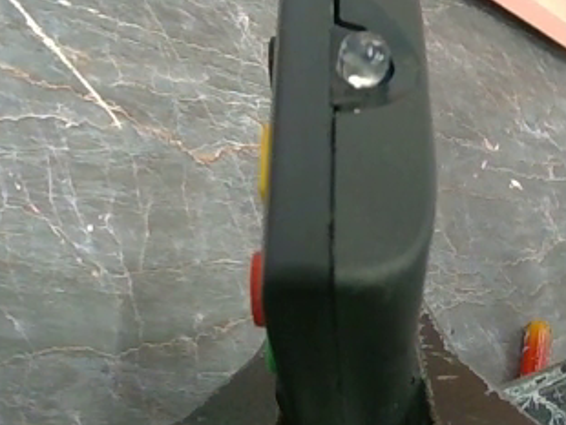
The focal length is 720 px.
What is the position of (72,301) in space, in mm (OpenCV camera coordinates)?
(-56, 24, 202)

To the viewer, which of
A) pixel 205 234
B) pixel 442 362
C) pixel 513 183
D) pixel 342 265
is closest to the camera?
pixel 342 265

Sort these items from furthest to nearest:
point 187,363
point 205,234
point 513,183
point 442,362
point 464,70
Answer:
point 464,70 → point 513,183 → point 205,234 → point 187,363 → point 442,362

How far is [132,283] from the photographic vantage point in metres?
0.214

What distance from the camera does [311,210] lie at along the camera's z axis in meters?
0.062

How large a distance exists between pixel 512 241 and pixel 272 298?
11.50 inches

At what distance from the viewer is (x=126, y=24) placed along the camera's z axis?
266 mm

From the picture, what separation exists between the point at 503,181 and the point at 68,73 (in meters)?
0.214

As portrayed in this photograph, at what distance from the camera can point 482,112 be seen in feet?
1.237

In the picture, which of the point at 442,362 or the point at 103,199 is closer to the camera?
the point at 442,362

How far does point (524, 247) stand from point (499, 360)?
7.3 centimetres

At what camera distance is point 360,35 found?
0.228ft

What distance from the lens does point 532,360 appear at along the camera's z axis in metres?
0.284

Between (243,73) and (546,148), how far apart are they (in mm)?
201

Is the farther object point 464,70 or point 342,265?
point 464,70

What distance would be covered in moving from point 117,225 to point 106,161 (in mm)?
22

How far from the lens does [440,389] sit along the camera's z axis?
9.4 centimetres

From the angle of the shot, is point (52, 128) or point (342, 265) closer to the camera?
point (342, 265)

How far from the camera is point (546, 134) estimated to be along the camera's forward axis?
1.337 feet

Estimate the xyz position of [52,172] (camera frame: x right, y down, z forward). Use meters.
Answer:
(-0.067, -0.012, 0.219)

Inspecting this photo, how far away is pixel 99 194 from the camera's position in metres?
0.223

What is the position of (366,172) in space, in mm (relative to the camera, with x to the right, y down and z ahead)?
(7, -4, 63)
